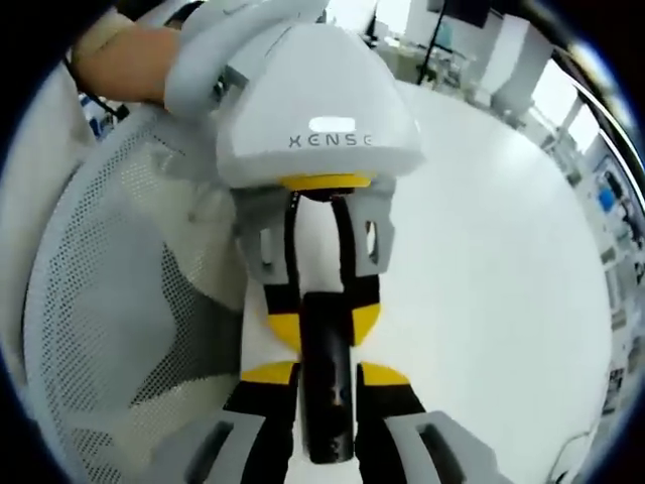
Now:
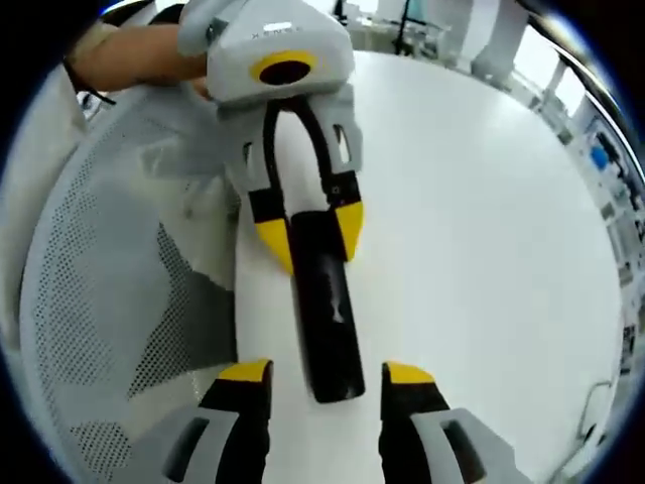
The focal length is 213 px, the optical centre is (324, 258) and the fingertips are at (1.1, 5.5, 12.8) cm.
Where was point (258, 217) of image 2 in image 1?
[272, 308]
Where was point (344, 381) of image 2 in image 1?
[336, 442]
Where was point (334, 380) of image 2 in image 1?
[328, 444]
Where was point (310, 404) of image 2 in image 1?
[306, 462]
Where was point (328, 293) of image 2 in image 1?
[331, 380]
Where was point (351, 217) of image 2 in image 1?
[366, 316]
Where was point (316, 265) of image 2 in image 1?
[325, 353]
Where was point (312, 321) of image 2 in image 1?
[316, 400]
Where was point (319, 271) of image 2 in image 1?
[327, 356]
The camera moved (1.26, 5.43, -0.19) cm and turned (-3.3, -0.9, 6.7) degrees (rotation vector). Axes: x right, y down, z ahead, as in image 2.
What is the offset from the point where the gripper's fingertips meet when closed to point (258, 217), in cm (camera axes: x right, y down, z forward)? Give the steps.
In image 1: (272, 308)
Lens distortion: small
Corrected for the turn = (272, 308) rotated by (3.3, 0.9, -6.7) degrees = (282, 301)
Shift in y = 301 - 217 = 84 px
Pixels from centre = 301 - 258 = 43 px
Depth = (focal length * move down - pixels from centre * move ahead) / shift = (213 * 5.43 - 43 * (-0.19)) / 84 = (1156.59 - (-8.17)) / 84 = 1164.76 / 84 = 13.9 cm
Right of the camera ~ -4.5 cm
Down from the camera ~ -2.8 cm
From the fingertips = (right, down, depth) - fingertips = (-4.5, -2.8, 13.9) - (1.1, 5.5, 12.8) = (-5.6, -8.3, 1.1) cm
Would closing now pinch that exact spot? no
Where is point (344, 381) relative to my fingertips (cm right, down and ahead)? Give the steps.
In image 1: (336, 442)
Lens distortion: too large to triangulate
Estimated depth ~ 13.7 cm
Right of the camera ~ 1.5 cm
Down from the camera ~ 9.0 cm
From the fingertips = (right, down, depth) - fingertips = (1.5, 9.0, 13.7) - (1.1, 5.5, 12.8) = (0.4, 3.5, 0.9) cm
Would closing now pinch that exact spot? no
